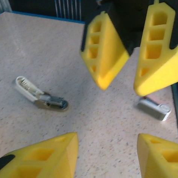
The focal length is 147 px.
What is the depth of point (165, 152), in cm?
6.8
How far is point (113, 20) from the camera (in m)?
0.13
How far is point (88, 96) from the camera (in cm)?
33.8
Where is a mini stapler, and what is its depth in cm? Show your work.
Position in the image: (41, 97)
Edge pixels: (13, 82), (64, 110)
Apparent span = sqrt((64 - 13)^2 + (110 - 82)^2) = 58 px
True span: about 10.7 cm
Distance = focal length * true span / apparent span = 147 * 10.7 / 58 = 27.1 cm
